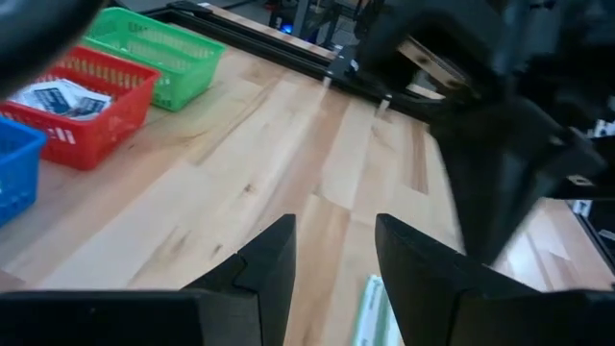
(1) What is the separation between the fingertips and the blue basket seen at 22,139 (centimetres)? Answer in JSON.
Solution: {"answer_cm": 22.3}
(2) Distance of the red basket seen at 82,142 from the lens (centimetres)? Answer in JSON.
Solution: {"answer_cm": 23.5}
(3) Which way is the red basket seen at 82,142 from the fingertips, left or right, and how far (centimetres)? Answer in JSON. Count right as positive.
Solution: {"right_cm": -18.4}
